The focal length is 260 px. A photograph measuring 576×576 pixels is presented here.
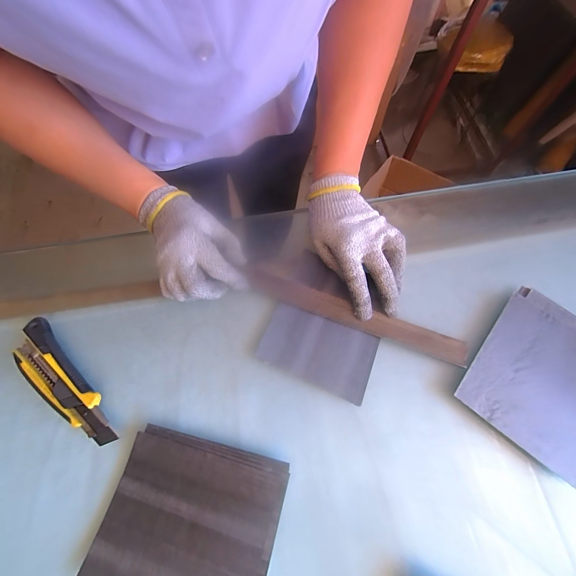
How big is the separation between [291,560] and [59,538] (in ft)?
0.698

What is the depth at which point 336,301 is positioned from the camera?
1.011 ft

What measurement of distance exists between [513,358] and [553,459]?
0.093 m

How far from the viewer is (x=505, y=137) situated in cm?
129.2

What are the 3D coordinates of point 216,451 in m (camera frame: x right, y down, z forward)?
(-0.068, 0.155, 0.251)

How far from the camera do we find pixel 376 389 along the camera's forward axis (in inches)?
11.19

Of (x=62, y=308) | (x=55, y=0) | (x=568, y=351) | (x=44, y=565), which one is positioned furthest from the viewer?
(x=62, y=308)

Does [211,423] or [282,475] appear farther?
[211,423]

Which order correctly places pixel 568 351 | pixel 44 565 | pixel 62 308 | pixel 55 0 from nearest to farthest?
pixel 55 0 < pixel 44 565 < pixel 568 351 < pixel 62 308

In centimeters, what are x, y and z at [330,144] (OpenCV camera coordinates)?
(4.9, -16.5, 30.3)

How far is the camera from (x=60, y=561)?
0.238 meters

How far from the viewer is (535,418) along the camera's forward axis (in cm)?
26.1

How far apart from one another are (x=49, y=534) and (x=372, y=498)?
0.992 ft

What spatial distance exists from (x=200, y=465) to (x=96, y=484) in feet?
0.352

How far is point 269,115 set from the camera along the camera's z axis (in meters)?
0.374

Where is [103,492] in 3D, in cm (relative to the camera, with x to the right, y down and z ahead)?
(-17.5, 19.4, 25.2)

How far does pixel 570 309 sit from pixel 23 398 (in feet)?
2.021

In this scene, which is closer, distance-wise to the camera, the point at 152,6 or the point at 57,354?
the point at 152,6

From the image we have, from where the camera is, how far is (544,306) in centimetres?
30.2

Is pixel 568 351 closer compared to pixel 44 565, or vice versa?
pixel 44 565

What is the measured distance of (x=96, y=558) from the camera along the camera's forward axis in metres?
0.228

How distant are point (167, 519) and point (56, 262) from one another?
6.531ft

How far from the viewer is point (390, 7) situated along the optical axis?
253mm
